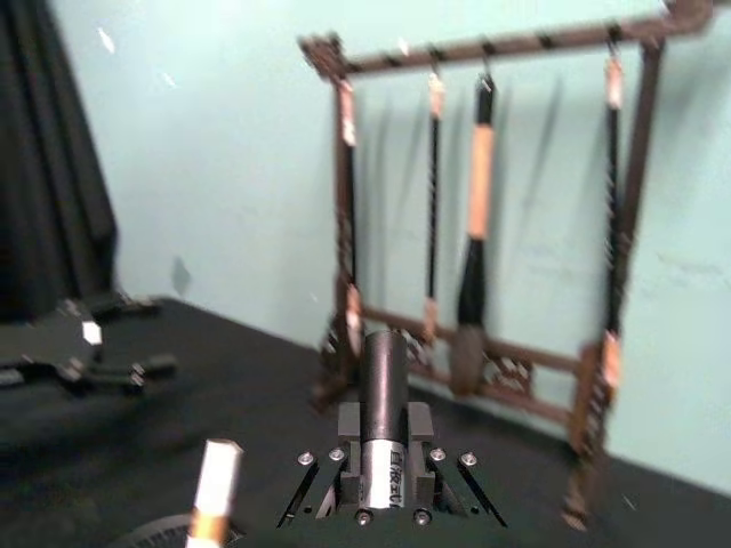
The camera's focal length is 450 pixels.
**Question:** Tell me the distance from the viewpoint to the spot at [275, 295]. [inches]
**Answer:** I'd say 25.4 in.

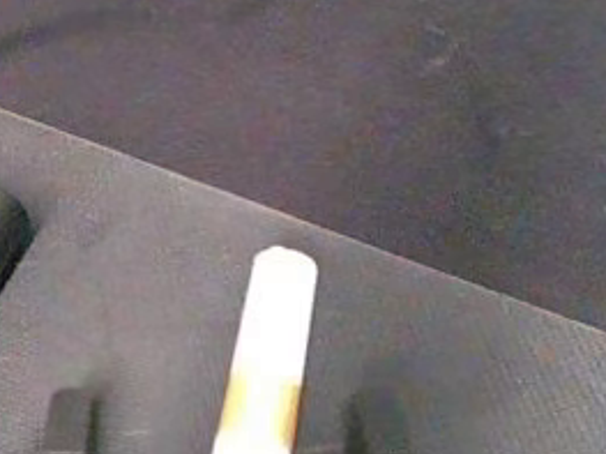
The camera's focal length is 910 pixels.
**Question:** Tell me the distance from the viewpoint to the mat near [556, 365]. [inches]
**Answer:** I'd say 8.1 in.

